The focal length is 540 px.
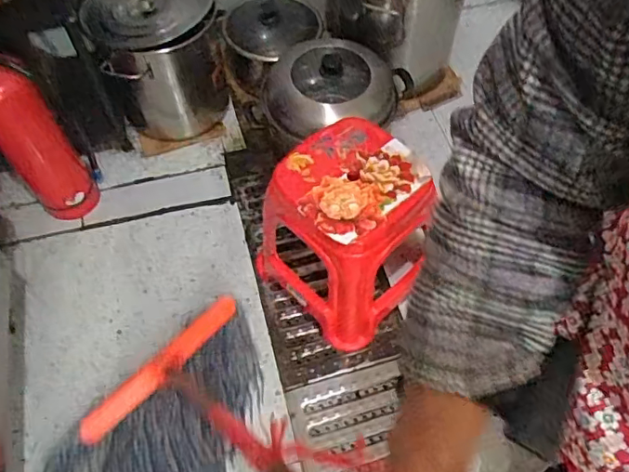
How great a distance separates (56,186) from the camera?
1123mm

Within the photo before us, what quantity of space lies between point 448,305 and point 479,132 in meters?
0.10

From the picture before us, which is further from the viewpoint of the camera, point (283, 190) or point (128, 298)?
point (128, 298)

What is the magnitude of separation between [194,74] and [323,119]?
0.940 ft

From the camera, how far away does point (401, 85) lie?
3.757 feet

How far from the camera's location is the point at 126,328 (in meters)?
1.08

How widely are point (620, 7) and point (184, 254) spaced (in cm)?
102.0

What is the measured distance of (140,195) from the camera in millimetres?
1171

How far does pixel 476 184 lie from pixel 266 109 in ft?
2.72

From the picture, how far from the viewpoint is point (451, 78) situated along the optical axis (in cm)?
124.5

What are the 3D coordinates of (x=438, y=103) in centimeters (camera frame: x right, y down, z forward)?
(29.1, -31.1, 125.8)

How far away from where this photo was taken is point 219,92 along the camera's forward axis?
47.50 inches

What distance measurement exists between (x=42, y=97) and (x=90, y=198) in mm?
237

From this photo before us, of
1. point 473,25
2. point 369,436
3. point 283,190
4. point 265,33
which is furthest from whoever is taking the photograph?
point 473,25

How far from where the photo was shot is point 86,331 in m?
1.07

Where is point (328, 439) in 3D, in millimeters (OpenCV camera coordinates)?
(27, 376, 1005)

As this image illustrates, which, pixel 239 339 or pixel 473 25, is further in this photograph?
pixel 473 25

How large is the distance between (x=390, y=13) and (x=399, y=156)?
31.0cm

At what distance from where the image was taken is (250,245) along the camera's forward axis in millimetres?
1152

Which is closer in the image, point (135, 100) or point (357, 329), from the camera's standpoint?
point (357, 329)

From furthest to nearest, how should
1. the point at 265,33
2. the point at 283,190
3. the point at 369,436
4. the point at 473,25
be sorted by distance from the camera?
the point at 473,25 > the point at 265,33 > the point at 369,436 > the point at 283,190

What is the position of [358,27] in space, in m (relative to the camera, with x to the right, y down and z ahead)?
(0.089, -0.420, 1.088)

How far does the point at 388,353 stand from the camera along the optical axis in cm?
106.6
